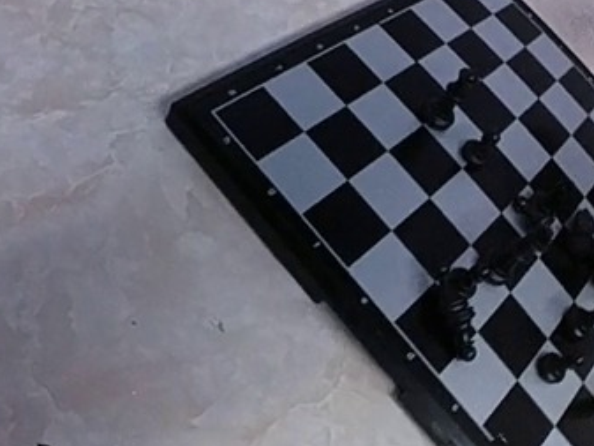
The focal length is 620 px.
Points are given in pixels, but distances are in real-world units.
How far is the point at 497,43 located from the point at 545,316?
19.9 cm

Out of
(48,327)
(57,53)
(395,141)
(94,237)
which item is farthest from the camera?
(395,141)

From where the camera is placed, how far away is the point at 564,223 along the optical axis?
33.9 cm

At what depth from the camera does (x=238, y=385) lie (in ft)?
0.832

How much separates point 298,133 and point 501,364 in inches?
6.04

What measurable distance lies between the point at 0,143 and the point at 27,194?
0.096 ft

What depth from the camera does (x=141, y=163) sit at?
0.924 feet

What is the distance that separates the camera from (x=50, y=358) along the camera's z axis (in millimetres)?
232

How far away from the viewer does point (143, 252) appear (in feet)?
0.867

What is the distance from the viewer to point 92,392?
0.762 ft

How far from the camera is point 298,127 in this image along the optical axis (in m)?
0.315

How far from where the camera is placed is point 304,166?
0.306m

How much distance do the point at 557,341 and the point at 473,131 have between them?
0.131 m

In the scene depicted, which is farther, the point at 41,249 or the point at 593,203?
the point at 593,203

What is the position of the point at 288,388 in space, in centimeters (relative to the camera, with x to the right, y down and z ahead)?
(-0.3, 7.1, 26.0)

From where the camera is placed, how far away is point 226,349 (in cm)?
25.9

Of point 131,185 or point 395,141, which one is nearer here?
point 131,185

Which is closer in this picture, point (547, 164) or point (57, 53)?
point (57, 53)

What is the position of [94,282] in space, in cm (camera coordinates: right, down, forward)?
(-8.4, 2.6, 25.1)

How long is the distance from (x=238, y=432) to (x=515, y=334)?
147 millimetres

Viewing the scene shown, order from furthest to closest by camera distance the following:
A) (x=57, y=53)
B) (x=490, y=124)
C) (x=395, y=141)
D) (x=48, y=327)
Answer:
(x=490, y=124) > (x=395, y=141) > (x=57, y=53) > (x=48, y=327)

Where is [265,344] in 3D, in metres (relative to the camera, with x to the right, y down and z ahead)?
(-0.013, 0.052, 0.265)

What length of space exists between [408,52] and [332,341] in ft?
0.620
